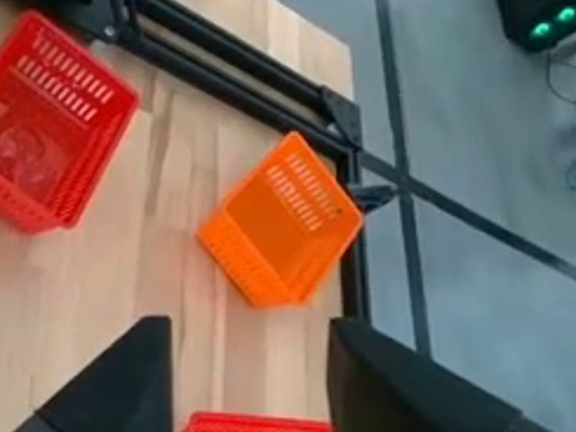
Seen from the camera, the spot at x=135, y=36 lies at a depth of 68.9 centimetres.
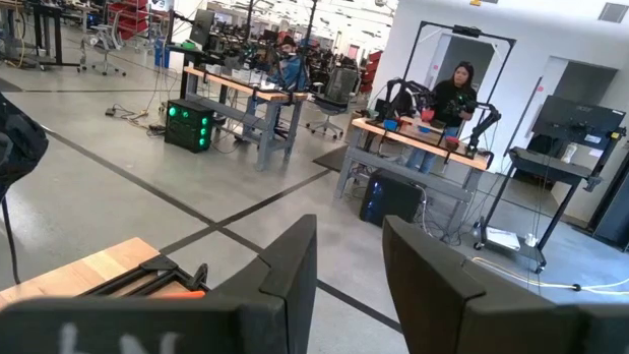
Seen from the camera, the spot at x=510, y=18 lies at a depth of 409.8 centimetres.
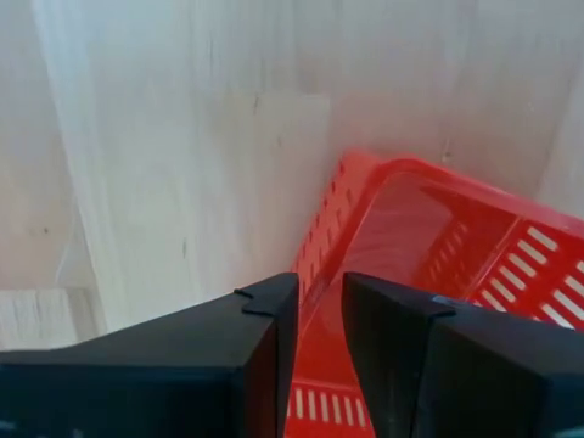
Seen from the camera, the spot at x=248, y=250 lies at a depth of 16.4 centimetres.
